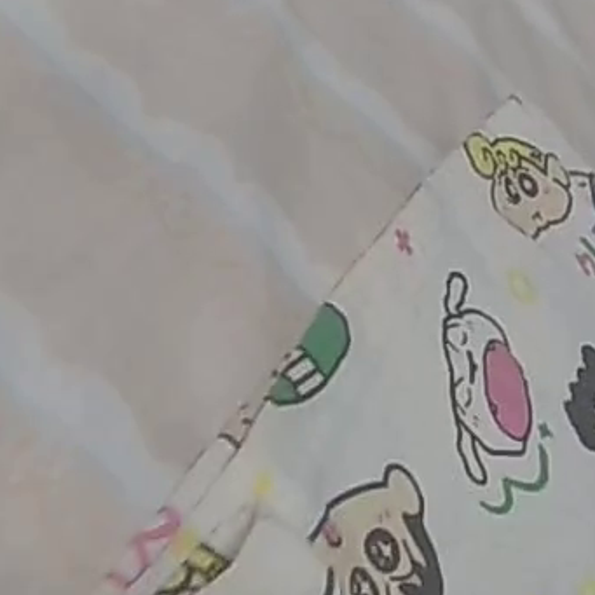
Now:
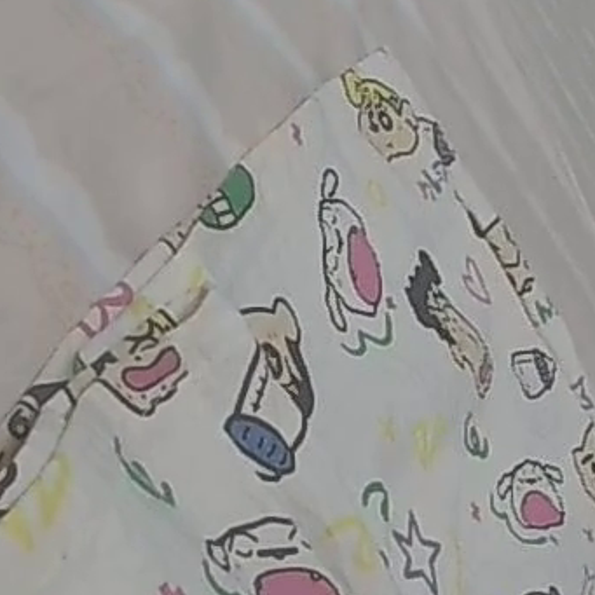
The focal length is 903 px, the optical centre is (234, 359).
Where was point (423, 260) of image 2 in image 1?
[587, 358]
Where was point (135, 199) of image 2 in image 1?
[185, 385]
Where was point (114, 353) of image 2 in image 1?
out of view
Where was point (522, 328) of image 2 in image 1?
out of view
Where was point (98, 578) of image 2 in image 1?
out of view
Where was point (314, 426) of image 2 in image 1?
out of view
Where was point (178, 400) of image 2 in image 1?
out of view
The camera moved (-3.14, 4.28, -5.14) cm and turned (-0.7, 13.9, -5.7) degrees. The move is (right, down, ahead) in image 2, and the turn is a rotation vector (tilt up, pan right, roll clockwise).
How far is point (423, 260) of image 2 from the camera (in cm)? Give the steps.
In image 1: (587, 358)
Lens distortion: too large to triangulate
Depth by eye ~ 34.9 cm
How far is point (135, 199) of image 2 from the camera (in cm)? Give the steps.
In image 1: (185, 385)
Lens distortion: small
Without the rotation = (185, 385) rotated by (0.7, -13.9, 5.7) degrees = (-44, 358)
Parallax in x = -44 - 135 = -179 px
Pixels from centre = -44 - 234 = -278 px
Depth = (focal length * move right - pixels from centre * move ahead) / parallax = (903 * (-3.14) - (-278) * (-5.14)) / (-179) = (-2835.42 - 1428.92) / (-179) = -4264.34 / (-179) = 23.8 cm
